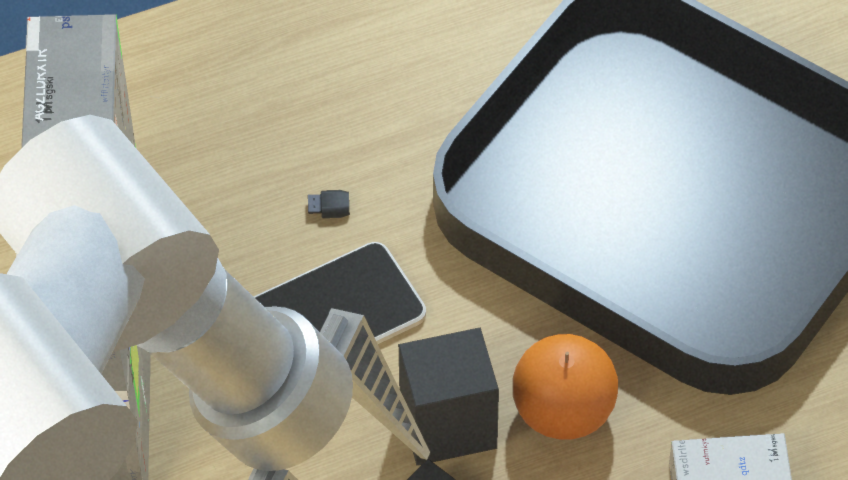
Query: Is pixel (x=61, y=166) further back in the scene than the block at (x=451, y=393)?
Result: no
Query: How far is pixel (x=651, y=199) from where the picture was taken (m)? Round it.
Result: Around 2.1 meters.
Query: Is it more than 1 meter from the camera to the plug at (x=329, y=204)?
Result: yes
